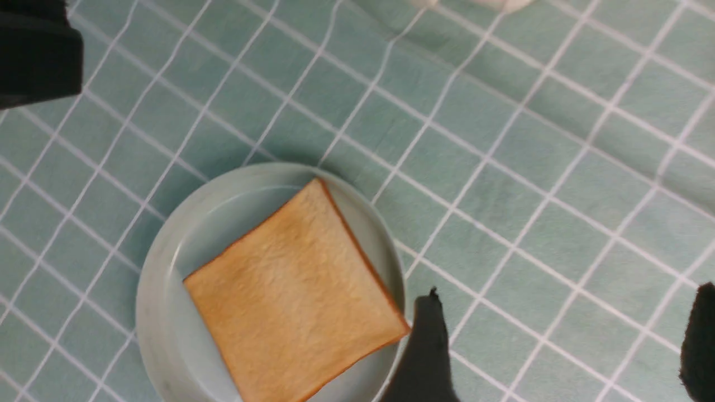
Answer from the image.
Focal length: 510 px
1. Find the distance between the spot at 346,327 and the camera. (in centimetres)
It's roughly 30.5 centimetres from the lens.
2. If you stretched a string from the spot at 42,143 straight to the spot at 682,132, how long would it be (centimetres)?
It comes to 46.2 centimetres.
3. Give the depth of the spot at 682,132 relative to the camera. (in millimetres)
325 millimetres from the camera.
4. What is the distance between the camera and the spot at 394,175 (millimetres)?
The depth is 352 millimetres.
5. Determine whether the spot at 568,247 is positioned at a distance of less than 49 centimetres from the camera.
Yes.
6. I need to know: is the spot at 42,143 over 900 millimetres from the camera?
No.
